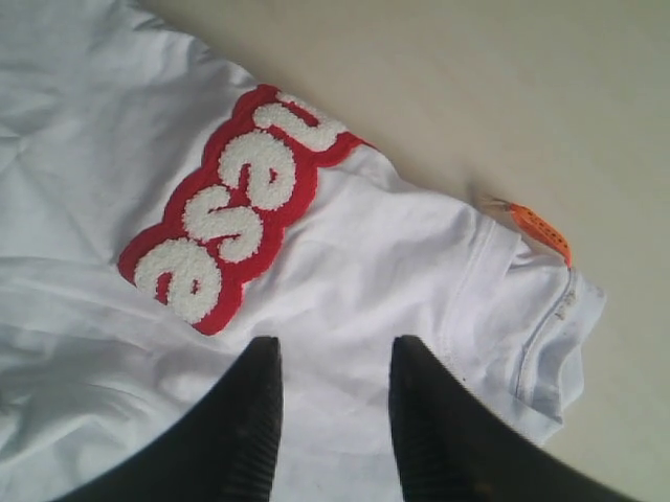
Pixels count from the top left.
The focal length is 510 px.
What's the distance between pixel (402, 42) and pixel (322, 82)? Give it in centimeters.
6.5 cm.
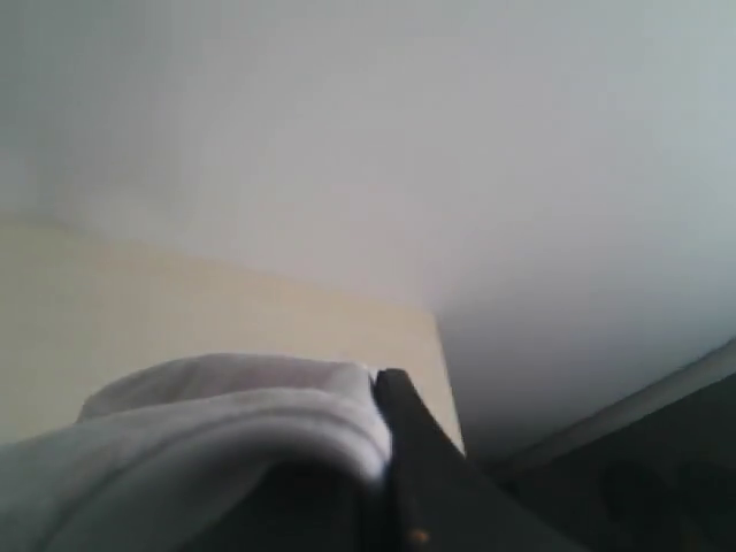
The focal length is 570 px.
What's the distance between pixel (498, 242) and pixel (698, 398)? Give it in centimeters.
59.1 cm.
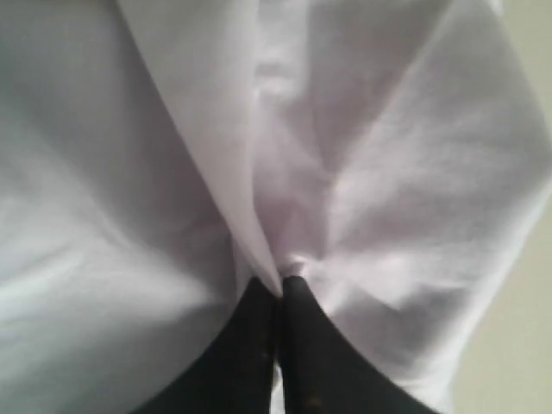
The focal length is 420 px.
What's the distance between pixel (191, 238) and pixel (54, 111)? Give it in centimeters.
5.2 cm.
